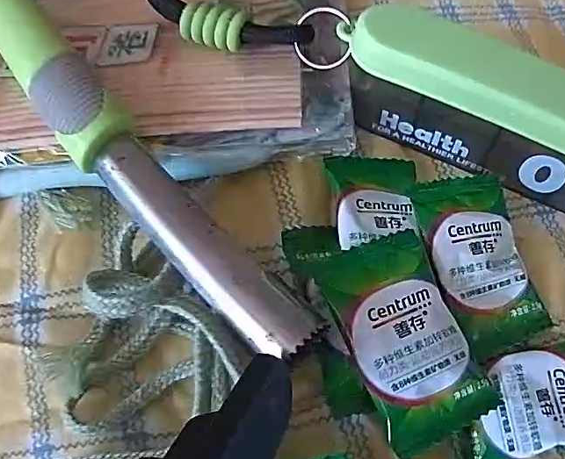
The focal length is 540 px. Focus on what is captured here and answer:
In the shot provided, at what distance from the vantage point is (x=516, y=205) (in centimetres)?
16.7

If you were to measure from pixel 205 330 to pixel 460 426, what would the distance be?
69 mm

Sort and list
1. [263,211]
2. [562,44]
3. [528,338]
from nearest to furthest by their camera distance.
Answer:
[528,338] → [263,211] → [562,44]

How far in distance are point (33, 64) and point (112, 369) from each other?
3.83 inches

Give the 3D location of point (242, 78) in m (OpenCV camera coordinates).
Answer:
(-0.015, -0.048, 0.171)

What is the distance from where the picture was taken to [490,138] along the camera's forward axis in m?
0.155

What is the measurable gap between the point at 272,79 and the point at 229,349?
86mm

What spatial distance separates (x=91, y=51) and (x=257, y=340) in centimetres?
12.0

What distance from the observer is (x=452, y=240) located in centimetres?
14.9

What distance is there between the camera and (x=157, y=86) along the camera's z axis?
0.171 metres

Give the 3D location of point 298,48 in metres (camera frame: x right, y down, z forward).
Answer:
(0.003, -0.059, 0.172)

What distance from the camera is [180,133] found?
0.163 m

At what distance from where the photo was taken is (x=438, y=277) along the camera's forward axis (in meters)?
0.144

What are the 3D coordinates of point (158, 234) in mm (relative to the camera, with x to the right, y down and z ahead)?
(-34, 1, 144)

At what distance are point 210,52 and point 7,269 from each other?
97 millimetres

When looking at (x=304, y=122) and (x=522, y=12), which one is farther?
(x=522, y=12)

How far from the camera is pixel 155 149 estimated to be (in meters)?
0.161

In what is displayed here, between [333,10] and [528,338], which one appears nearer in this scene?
[528,338]

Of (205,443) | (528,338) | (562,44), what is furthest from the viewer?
(562,44)

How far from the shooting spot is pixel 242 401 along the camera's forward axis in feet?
0.315

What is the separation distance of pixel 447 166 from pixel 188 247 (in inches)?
3.56

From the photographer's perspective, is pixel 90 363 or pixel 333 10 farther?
pixel 333 10

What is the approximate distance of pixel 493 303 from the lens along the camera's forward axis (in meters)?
0.143
